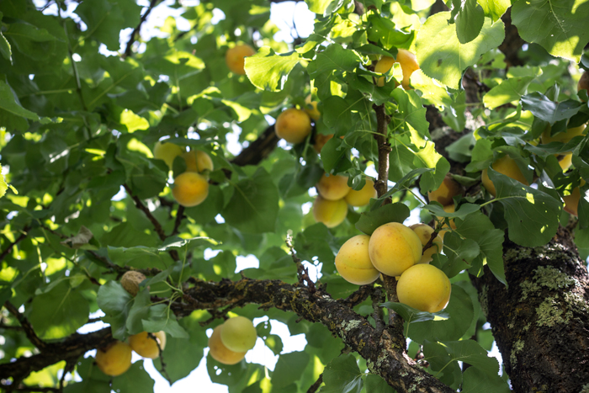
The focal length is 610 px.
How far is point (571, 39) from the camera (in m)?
0.494
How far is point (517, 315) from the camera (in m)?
0.550
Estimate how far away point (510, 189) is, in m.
0.525
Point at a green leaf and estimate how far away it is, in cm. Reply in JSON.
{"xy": [451, 50], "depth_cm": 51.9}
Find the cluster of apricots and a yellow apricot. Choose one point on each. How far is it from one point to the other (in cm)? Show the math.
Cluster of apricots: pixel (398, 263), depth ≈ 49.9 cm
Yellow apricot: pixel (394, 248), depth ≈ 49.4 cm
Offset in the image plane ≈ 1.3 cm
Depth offset = 49.9 - 49.4 = 0.5 cm
Straight-line distance = √(offset in the image plane² + depth offset²) = √(1.3² + 0.5²) = 1.4 cm
